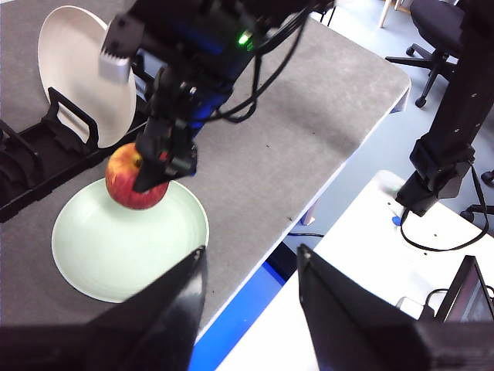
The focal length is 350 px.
- Starting at the gripper's fingertips, how far do you go along each camera axis (x right, y down, z forward) to get to the apple? Answer in mm as x, y, z.
= -147, -33, 277
